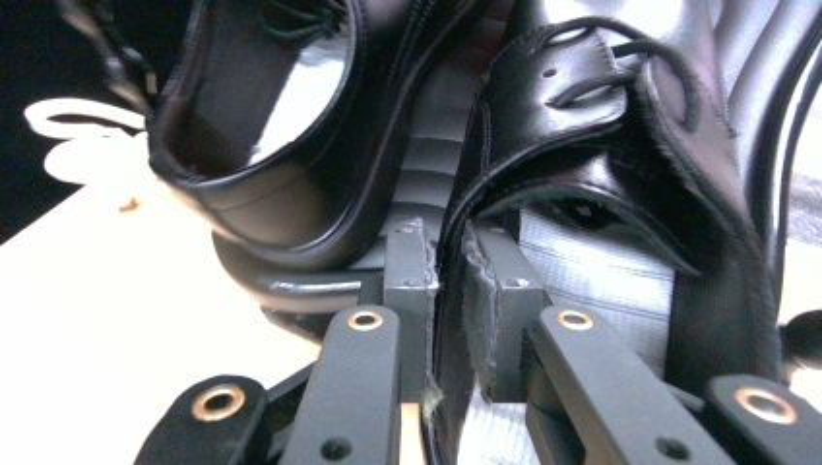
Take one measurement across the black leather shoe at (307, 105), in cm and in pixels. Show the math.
True size ≈ 10.2 cm
Endpoints: (184, 53), (401, 146)
Size in pixels = sqrt((401 - 184)^2 + (146 - 53)^2) = 236 px
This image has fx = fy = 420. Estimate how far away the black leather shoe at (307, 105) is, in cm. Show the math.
Distance from the camera = focal length * true size / size in pixels = 420 * 10.2 / 236 = 18.2 cm
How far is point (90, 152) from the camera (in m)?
0.346
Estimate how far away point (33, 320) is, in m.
0.333
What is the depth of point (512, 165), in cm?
9.7
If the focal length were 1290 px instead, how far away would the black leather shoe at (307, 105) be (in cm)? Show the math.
Distance from the camera = focal length * true size / size in pixels = 1290 * 10.2 / 236 = 55.8 cm
